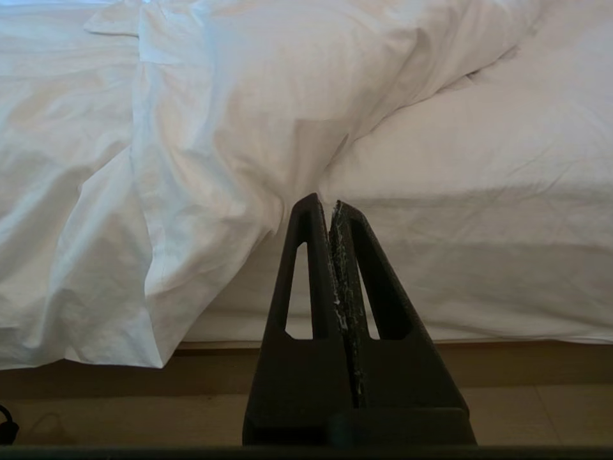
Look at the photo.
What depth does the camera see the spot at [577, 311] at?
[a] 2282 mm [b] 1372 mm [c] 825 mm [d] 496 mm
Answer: [d]
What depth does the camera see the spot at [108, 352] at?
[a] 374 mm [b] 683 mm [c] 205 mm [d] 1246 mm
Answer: [a]
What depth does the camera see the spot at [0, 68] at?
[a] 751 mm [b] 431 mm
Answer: [b]
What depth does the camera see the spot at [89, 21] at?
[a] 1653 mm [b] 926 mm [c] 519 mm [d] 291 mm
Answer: [c]
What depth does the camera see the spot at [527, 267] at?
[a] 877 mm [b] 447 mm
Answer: [b]
